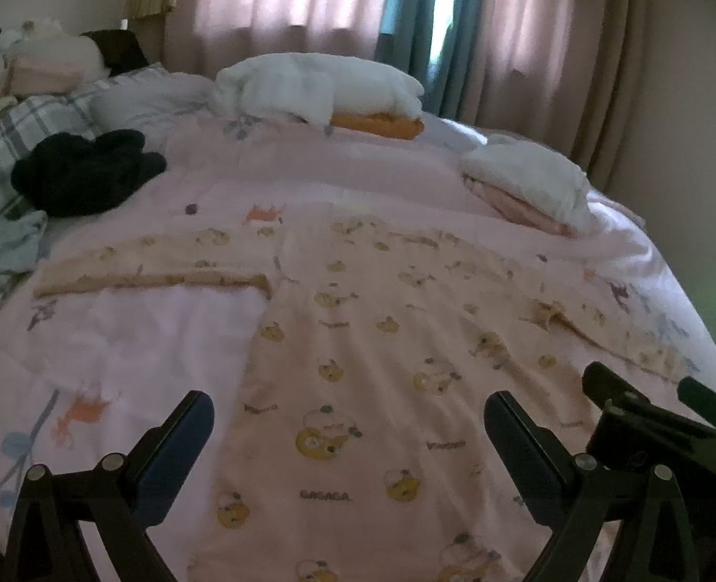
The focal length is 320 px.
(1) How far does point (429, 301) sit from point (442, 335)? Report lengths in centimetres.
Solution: About 5.7 cm.
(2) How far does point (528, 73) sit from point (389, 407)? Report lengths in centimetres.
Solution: About 154.7 cm.
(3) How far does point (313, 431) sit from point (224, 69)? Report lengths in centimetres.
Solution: About 84.1 cm.
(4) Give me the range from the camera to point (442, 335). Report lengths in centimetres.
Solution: About 30.9 cm.
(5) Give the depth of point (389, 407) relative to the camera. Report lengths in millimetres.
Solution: About 239 mm.
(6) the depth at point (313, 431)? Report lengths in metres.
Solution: About 0.219 m.
